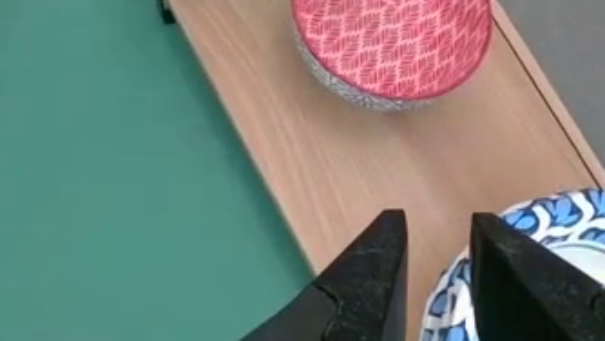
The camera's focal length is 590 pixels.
**Question:** How far do I shift left or right to line up with the red bowl near (x=392, y=2) (cm)? Positive means right.
**Answer:** -0.5

**Question:** Estimate the camera's range to the red bowl near (x=392, y=2). (Unit: cm)
**Answer:** 38.0

